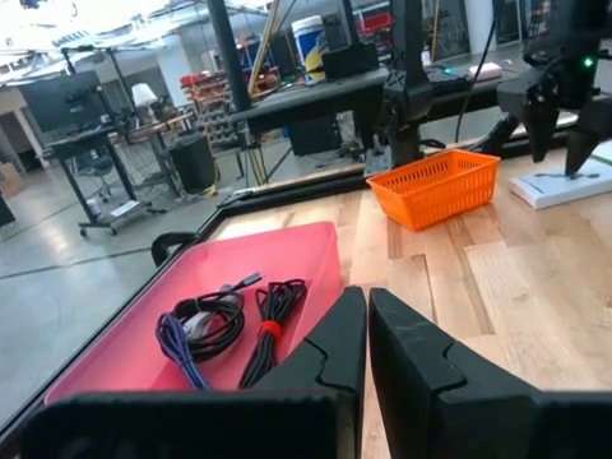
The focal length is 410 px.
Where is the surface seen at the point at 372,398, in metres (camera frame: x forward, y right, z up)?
(0.223, 0.037, -0.092)

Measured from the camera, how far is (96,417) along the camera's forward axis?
35mm

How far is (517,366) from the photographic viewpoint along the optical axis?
0.209 m

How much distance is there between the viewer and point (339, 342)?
0.073 metres

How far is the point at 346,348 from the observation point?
0.070 m

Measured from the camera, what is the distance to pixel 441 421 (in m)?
0.054

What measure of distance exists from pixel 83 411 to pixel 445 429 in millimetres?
42

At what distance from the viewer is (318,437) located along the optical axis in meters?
0.034

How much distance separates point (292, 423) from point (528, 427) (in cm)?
2.1

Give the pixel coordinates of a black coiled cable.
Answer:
(219,320)

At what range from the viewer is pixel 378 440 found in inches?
7.78

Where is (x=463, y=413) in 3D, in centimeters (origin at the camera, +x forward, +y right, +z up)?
(4.8, 1.9, -2.2)

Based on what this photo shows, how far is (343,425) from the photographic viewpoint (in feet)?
0.116

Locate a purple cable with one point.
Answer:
(179,353)

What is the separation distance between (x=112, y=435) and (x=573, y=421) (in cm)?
3.9
